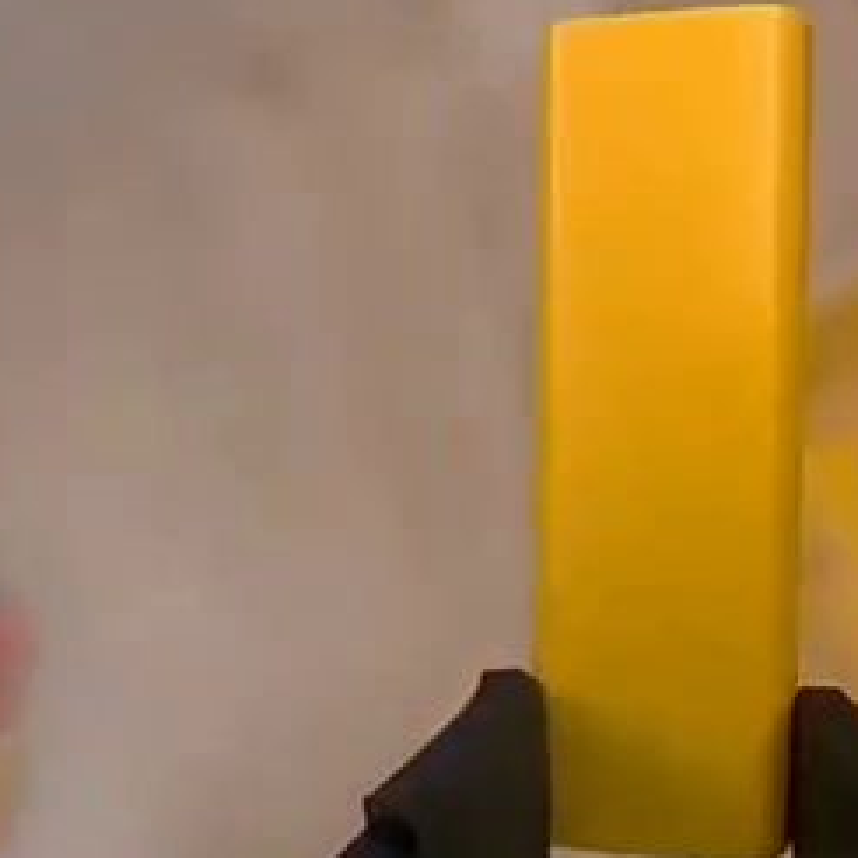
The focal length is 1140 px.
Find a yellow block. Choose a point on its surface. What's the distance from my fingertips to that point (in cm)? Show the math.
Where the fingertips would meet: at (685, 753), depth ≈ 11.0 cm
Yellow block: at (677, 85), depth ≈ 9.5 cm
Forward = object depth - fingertip depth = 9.5 - 11.0 = -1.5 cm
Right of the fingertips ≈ -0.2 cm
Down from the fingertips ≈ -5.8 cm
Distance = √(forward² + right² + down²) = √((-1.5)² + (-0.2)² + (-5.8)²) = 6.0 cm
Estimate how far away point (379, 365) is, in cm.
29.6
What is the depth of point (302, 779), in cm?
26.5
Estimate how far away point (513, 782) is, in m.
0.084
